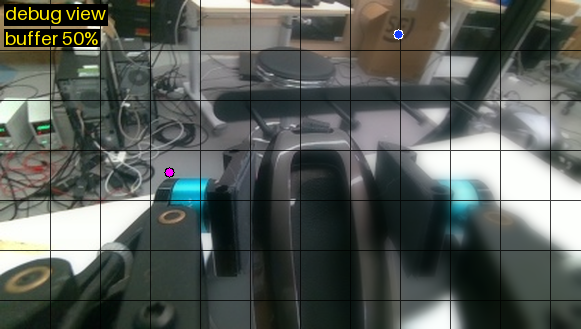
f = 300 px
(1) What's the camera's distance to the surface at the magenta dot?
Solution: Roughly 1.32 m.
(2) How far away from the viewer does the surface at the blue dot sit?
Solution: Roughly 2.44 m.
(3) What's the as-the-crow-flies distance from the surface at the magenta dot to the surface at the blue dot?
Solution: Roughly 2.12 m.
